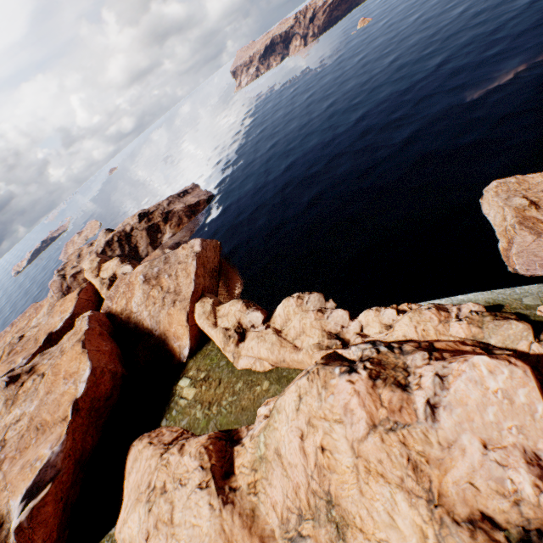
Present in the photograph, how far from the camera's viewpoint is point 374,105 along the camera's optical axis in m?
64.7

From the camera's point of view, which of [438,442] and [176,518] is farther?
[176,518]

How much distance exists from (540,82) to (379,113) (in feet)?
88.3

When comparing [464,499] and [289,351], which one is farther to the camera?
[289,351]

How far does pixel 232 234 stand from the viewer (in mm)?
61625

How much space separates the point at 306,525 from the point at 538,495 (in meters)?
12.8

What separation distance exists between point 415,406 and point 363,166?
148 feet

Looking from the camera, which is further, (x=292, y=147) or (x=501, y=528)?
(x=292, y=147)

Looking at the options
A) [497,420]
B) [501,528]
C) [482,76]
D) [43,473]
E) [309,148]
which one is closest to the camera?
[501,528]

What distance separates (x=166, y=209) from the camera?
79.4 m

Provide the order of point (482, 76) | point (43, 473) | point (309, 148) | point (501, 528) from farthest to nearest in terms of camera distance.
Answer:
1. point (309, 148)
2. point (482, 76)
3. point (43, 473)
4. point (501, 528)

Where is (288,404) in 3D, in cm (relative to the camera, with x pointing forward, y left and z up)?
(2097, -134, -1026)

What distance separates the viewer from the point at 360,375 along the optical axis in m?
19.0

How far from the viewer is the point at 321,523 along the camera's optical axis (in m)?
16.9

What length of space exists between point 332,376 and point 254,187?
59958 mm

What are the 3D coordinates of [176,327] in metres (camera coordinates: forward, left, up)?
(42.81, 14.92, -8.90)

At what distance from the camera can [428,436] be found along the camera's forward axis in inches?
649

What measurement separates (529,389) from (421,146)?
4257 centimetres

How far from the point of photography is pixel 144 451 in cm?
2784

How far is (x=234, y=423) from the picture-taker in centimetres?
2786

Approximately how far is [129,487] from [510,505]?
1193 inches

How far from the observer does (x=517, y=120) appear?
127 ft

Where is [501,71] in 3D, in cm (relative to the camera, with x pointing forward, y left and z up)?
(4744, -4025, 3491)
